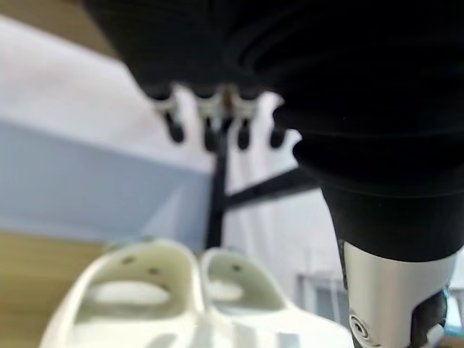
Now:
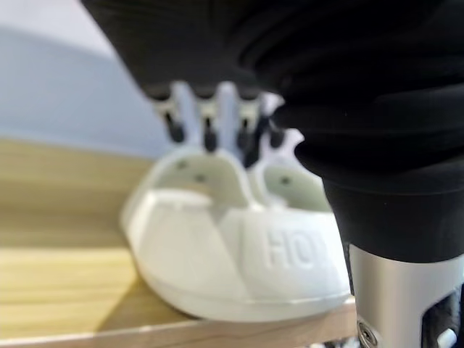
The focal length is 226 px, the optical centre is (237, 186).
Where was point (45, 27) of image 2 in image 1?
[19, 117]
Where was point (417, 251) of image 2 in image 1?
on the gripper
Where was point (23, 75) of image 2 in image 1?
out of view
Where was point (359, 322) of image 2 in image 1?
on the gripper
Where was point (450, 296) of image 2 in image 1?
on the gripper
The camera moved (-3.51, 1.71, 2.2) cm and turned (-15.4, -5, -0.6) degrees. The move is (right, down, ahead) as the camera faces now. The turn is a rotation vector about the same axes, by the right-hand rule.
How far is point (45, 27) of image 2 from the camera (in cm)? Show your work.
Same point in image 1: (19, 117)
Lens distortion: small
With the camera's turn undone = (19, 117) rotated by (15.4, 5, 0.6) degrees = (31, 50)
Disparity in y = 50 − 27 = 23 px
Pixels from centre = 50 − 186 = -136 px
Depth = (focal length × move down − pixels from centre × move ahead) / disparity = (226 × 1.71 − (-136) × 2.2) / 23 = (386.46 − (-299.2)) / 23 = 685.66 / 23 = 29.8 cm
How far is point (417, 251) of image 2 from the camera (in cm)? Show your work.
Same point in image 1: it moves with the camera, so can't triangulate
Depth by eye ≈ 7.3 cm
